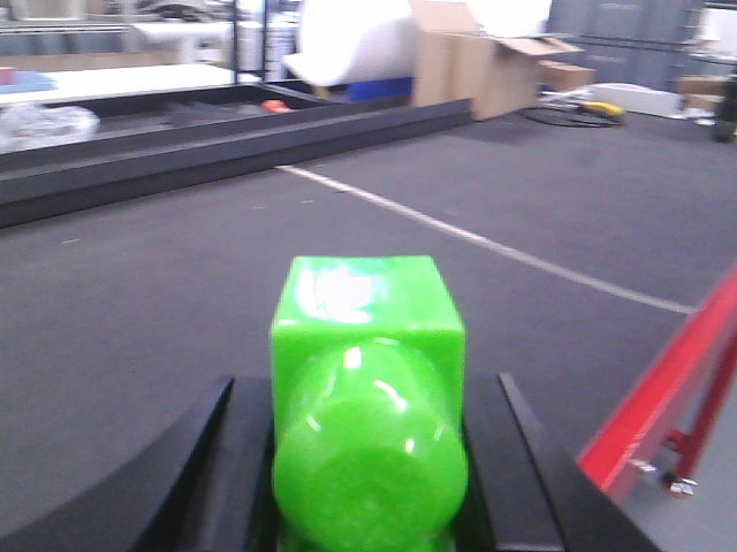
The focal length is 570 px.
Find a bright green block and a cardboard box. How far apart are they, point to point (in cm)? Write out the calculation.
Bright green block: pixel (370, 334), depth: about 9.7 cm
Cardboard box: pixel (462, 63), depth: about 178.4 cm
Gap in the image plane: about 68.9 cm
Depth gap = 178.4 - 9.7 = 168.7 cm
Straight-line distance = sqrt(gap in the image plane^2 + depth gap^2) = sqrt(68.9^2 + 168.7^2) = 182.2 cm
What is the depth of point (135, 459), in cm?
9.2
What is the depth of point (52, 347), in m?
0.631
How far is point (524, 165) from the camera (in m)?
1.341
